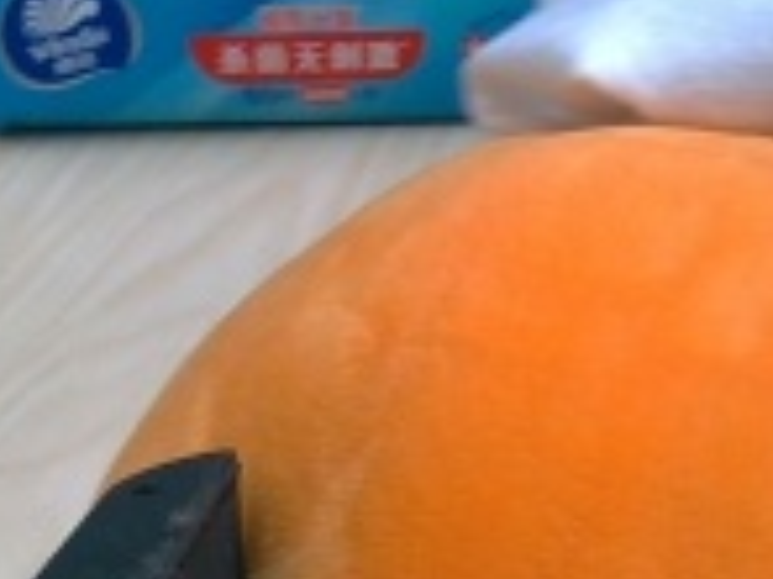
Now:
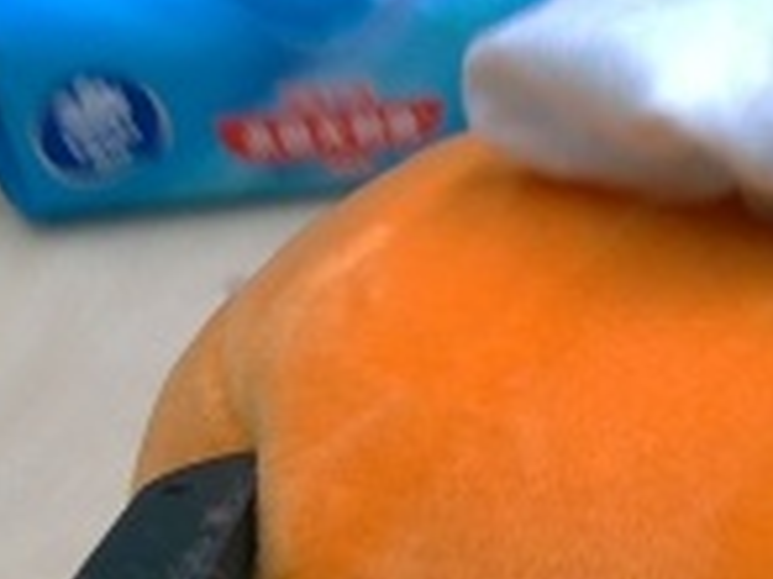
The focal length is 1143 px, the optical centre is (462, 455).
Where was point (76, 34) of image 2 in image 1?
out of view
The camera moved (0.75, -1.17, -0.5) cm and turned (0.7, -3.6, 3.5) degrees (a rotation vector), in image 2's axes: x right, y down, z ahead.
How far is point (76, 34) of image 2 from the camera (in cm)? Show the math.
In image 1: out of view, so can't triangulate
Estimated depth ≈ 28.8 cm
